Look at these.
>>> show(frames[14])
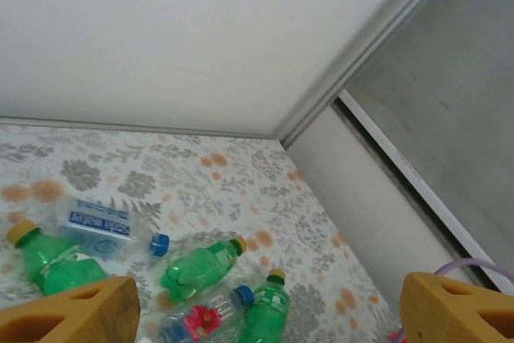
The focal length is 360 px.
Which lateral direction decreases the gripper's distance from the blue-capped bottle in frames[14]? left
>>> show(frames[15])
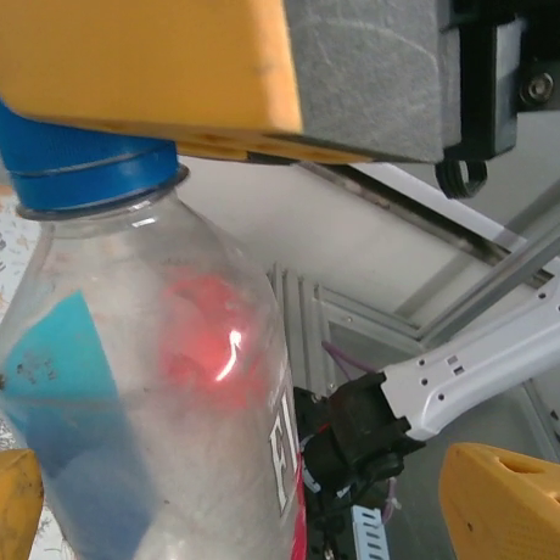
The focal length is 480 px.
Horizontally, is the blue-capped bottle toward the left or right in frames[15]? left
